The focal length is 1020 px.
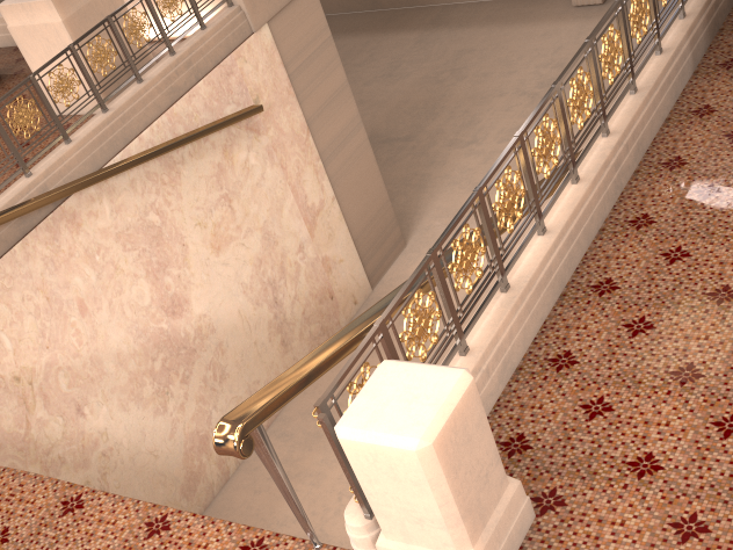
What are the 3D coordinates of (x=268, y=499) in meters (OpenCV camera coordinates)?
(-0.87, 1.98, 8.93)

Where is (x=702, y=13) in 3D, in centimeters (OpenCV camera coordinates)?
(204, -157, 644)

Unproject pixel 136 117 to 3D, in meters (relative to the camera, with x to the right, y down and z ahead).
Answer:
(-1.78, -1.19, 8.36)

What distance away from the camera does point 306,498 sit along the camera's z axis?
28.8 ft

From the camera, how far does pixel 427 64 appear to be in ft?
50.8

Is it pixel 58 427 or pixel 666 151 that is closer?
pixel 666 151

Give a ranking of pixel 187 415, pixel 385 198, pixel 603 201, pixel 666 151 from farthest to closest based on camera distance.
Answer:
pixel 385 198 → pixel 187 415 → pixel 666 151 → pixel 603 201

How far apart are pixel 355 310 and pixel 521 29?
21.1 ft

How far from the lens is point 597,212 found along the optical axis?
17.3ft

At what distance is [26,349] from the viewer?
7.52 metres

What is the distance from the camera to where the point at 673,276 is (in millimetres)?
4807

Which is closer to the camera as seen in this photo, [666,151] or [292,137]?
[666,151]

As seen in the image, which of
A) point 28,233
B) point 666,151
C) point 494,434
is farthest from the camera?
point 28,233

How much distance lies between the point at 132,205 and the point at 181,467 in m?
2.24

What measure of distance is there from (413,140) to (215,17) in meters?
4.83

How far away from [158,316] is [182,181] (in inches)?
44.4

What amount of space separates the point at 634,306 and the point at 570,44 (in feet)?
34.1

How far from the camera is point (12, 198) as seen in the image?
747 cm

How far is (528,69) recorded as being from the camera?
562 inches

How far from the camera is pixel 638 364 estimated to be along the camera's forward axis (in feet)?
14.4

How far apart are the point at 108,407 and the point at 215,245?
1.76 metres

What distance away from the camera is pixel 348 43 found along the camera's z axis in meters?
17.1

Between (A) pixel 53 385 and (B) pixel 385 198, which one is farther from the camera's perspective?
(B) pixel 385 198
